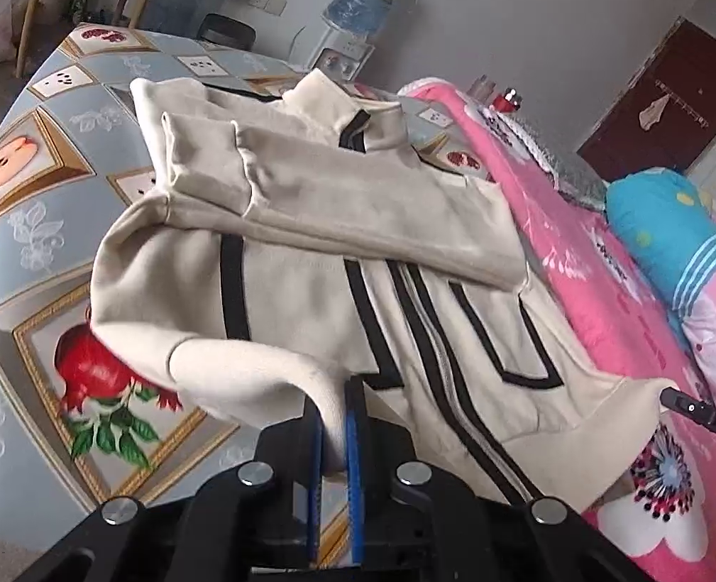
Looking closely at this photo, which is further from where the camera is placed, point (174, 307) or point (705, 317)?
point (705, 317)

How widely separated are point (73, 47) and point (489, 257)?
57.1 centimetres

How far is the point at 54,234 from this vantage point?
0.753 ft

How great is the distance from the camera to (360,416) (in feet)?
0.334

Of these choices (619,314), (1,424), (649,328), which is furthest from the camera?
(649,328)

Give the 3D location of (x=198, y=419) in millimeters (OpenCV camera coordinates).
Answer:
(-84, 69, 214)

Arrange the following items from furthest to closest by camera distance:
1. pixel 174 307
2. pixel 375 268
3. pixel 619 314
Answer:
1. pixel 619 314
2. pixel 375 268
3. pixel 174 307

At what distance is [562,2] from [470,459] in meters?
2.804

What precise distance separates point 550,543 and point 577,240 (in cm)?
84.5

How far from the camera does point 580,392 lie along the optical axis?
427 millimetres

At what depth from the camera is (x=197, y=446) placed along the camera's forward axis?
0.670 ft

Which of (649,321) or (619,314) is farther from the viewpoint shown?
(649,321)

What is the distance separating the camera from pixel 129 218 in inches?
9.86

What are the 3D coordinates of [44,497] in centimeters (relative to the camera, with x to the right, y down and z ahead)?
(-14.1, 9.6, 14.3)

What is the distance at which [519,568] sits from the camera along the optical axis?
0.208ft

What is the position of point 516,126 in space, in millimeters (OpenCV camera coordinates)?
(429, -435, 1054)

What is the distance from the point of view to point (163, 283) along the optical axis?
0.245 meters

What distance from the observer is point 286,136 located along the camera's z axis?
422mm

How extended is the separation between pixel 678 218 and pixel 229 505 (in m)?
1.291

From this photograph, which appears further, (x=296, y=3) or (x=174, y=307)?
(x=296, y=3)

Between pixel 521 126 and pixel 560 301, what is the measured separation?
2.147 ft

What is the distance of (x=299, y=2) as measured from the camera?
173.3 centimetres

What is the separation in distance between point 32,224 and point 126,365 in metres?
0.121
